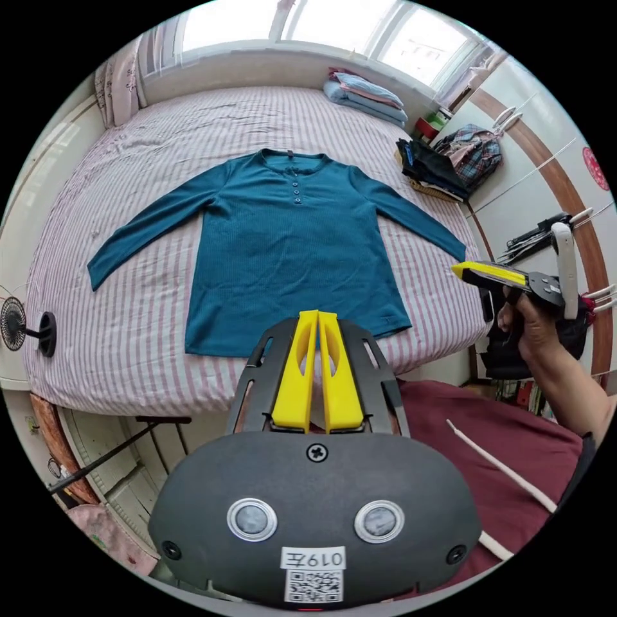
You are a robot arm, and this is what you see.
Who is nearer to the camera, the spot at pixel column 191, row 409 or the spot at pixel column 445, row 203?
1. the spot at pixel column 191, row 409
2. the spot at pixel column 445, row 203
1
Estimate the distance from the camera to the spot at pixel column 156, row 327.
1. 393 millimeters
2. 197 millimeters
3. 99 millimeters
1
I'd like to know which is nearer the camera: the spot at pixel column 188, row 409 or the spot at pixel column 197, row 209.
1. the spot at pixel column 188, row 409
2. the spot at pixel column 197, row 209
1
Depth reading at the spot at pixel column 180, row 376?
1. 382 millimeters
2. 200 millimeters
1
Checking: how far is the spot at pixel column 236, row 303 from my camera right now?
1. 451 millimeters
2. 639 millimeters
1
